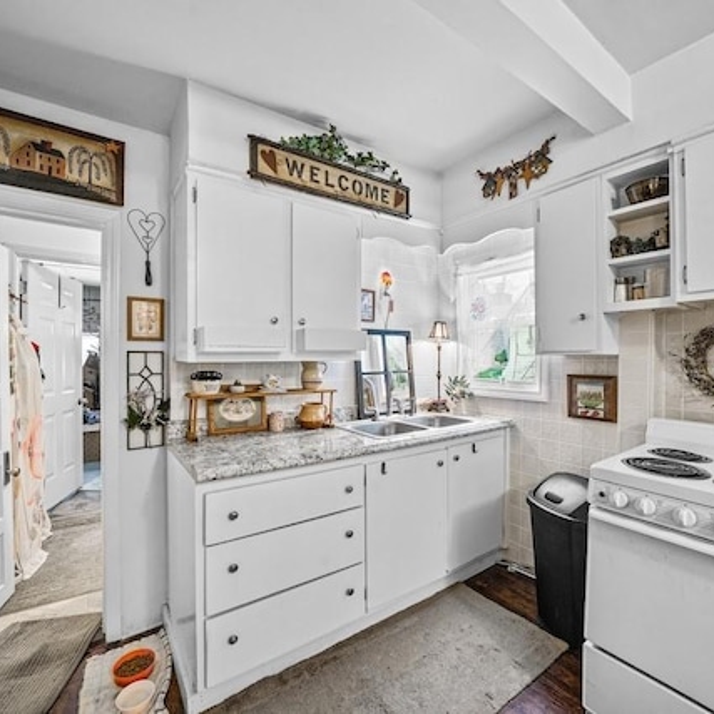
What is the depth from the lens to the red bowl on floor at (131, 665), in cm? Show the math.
Edge pixels: (111, 674), (156, 658)
Physical span parallel to the image plane ≈ 20.7 cm
Span in pixels = √((156 − 111)² + (674 − 658)²) = 48 px
Focal length ≈ 420 px
Distance = focal length × physical span ÷ span in pixels = 420 × 20.7 ÷ 48 = 181.1 cm
